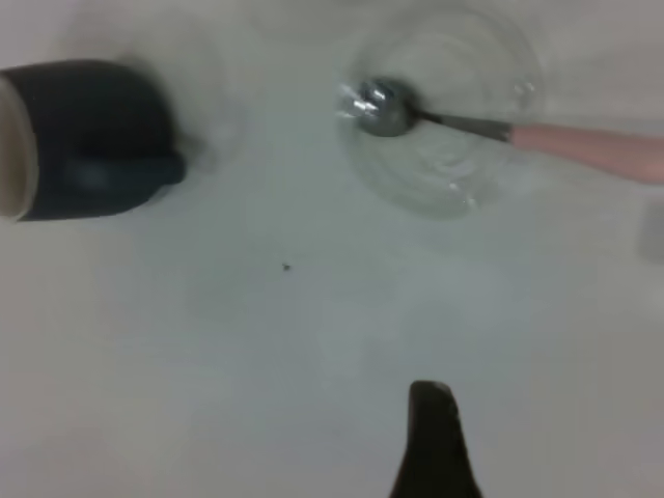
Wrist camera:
Operator: does pixel (32, 19) sit closer to the lens than pixel (623, 194) does
Answer yes or no.
Robot: no
Operator: In this image, which is closer: pixel (304, 268) or pixel (39, 416)? Use a full sentence.
Robot: When pixel (304, 268) and pixel (39, 416) are compared by distance to the camera, the closer is pixel (304, 268).
Operator: Pixel (390, 293) and pixel (164, 248): which is further from the camera? Use a full sentence.
Robot: In terms of distance to the camera, between pixel (390, 293) and pixel (164, 248) the larger belongs to pixel (164, 248).
Operator: Need depth of pixel (81, 338) from the camera. Measure in cm. Tell me briefly.
Robot: Along the camera's viewing axis, pixel (81, 338) is 51.9 cm out.
Operator: What distance separates pixel (304, 268) from pixel (39, 416), in cm? Use a full sentence.
Robot: Measured in 3D, the distance from pixel (304, 268) to pixel (39, 416) is 39.4 cm.
